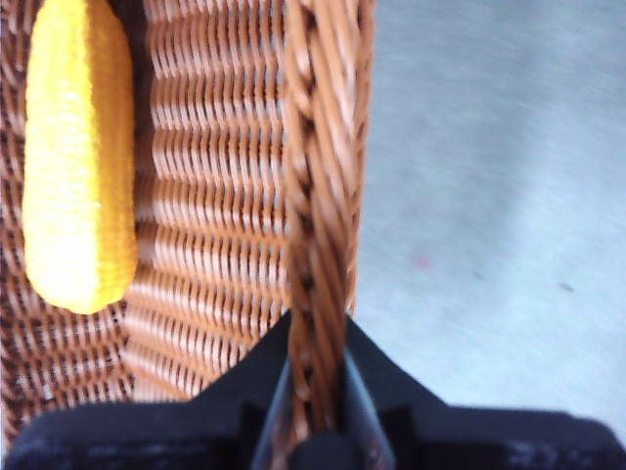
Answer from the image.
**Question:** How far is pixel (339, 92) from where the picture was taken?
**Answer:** 3.5 in

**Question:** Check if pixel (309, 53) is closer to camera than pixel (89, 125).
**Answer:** yes

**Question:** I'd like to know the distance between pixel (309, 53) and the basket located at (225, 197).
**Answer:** 4.1 in

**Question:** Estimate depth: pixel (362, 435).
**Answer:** 2.9 in

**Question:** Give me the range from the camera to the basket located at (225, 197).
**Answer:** 7.3 in

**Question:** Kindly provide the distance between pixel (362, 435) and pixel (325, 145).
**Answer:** 2.2 in

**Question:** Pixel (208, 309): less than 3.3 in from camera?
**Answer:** no

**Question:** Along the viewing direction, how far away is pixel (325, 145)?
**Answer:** 3.6 in

